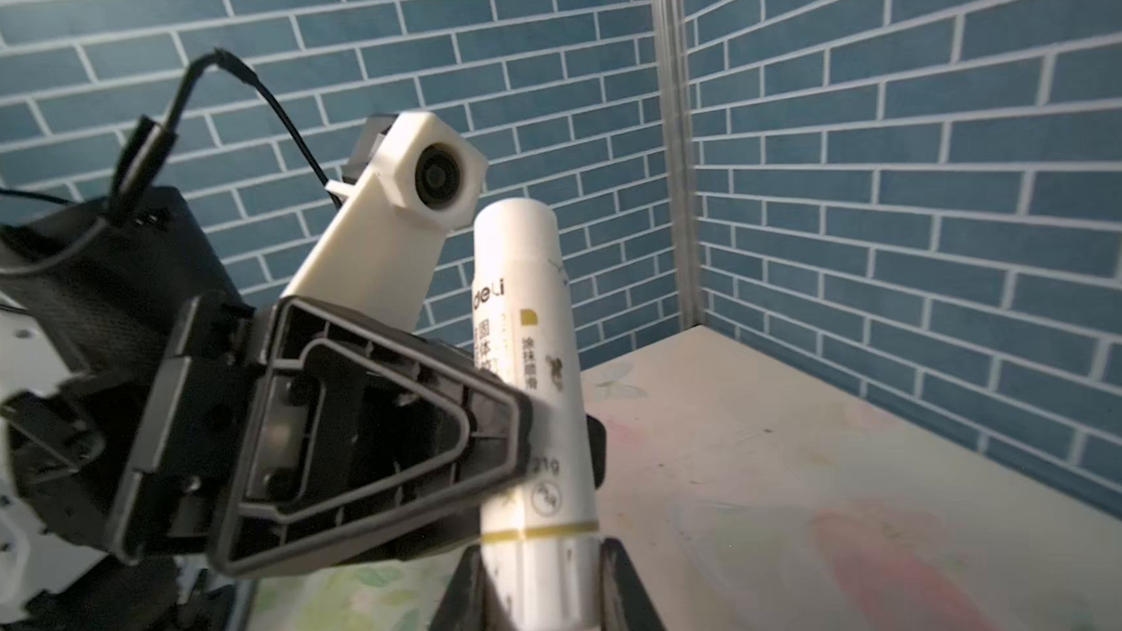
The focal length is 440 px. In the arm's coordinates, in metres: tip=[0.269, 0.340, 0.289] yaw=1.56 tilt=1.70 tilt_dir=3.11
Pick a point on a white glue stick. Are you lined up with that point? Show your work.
White glue stick: at (538, 522)
Going straight down, the gripper lands at: (533, 564)
Gap right in the image ≈ 0.003 m
Gap up in the image ≈ -0.004 m
Image right, in the arm's axes = (cos(yaw), sin(yaw)) = (cos(1.56), sin(1.56)) = (0.011, 1.000)
Image up, in the arm's axes = (-sin(yaw), cos(yaw)) = (-1.000, 0.011)
Move = gap right * image right + gap up * image up = 0.003 * (0.011, 1.000) + (-0.004) * (-1.000, 0.011) = (0.004, 0.003) m
Target = tip + move = (0.269, 0.340) + (0.004, 0.003) = (0.273, 0.343) m
Length of the move = sqrt(0.004^2 + 0.003^2) = 0.005 m
Lined up (within 0.02 m)? 0.005 < 0.02, so yes
